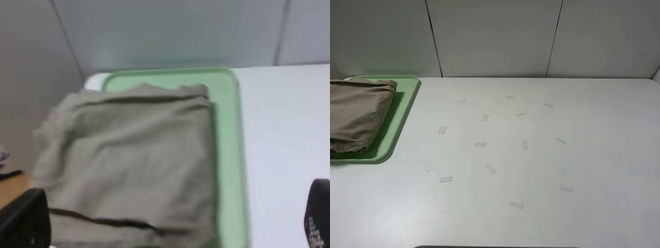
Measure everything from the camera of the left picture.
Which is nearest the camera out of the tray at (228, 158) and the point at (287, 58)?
the tray at (228, 158)

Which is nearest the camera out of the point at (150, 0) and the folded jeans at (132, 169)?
the folded jeans at (132, 169)

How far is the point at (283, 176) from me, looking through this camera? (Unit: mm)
517 mm

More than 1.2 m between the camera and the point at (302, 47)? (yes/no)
no

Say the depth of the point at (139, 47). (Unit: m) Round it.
0.67 m

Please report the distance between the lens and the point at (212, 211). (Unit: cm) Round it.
43 cm

